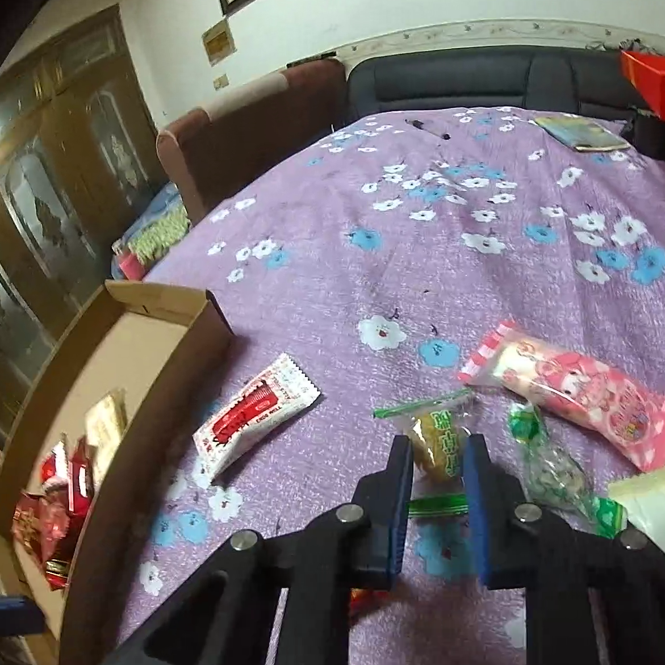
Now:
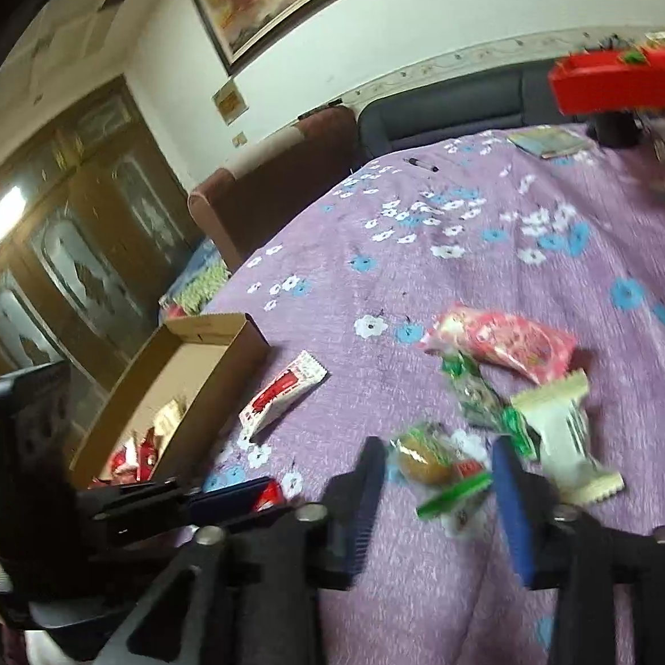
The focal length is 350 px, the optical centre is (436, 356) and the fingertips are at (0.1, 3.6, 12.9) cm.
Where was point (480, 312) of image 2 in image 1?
[553, 348]
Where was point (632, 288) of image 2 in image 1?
out of view
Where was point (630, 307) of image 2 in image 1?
out of view
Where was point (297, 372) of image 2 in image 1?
[275, 386]
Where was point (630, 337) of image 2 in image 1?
out of view
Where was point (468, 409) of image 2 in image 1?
[552, 494]
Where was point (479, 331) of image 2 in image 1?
[562, 381]
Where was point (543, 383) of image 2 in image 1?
[645, 467]
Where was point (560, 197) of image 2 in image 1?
[620, 206]
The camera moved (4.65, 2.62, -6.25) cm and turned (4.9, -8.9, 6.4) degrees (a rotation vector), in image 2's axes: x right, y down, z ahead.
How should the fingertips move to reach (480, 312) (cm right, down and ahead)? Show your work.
Match in image 1: (553, 348)
Lens distortion: small
Corrected for the turn = (553, 348) rotated by (-4.9, 8.9, -6.4) degrees = (617, 361)
Parallax in x = 617 - 480 = 137 px
Pixels from centre = 617 - 436 = 181 px
Depth = (focal length × move right - pixels from centre × move ahead) / parallax = (350 × 4.65 - 181 × (-6.25)) / 137 = (1627.5 - (-1131.25)) / 137 = 2758.75 / 137 = 20.1 cm
Right of the camera = (x - centre x) × depth / focal length = (480 - 436) × 20.1 / 350 = 2.5 cm
Down from the camera = (y - centre y) × depth / focal length = (312 - 356) × 20.1 / 350 = -2.5 cm
From the fingertips = (right, down, depth) - fingertips = (2.5, -2.5, 20.1) - (0.1, 3.6, 12.9) = (2.4, -6.1, 7.2) cm
Would the fingertips close on that exact spot? no
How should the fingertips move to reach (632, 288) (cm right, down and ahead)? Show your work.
Match in image 1: out of view, so can't triangulate
Estimated depth ≈ 16.4 cm
Right of the camera ≈ 10.5 cm
Down from the camera ≈ -3.7 cm
From the fingertips = (right, down, depth) - fingertips = (10.5, -3.7, 16.4) - (0.1, 3.6, 12.9) = (10.4, -7.3, 3.5) cm
Would the fingertips close on that exact spot? no
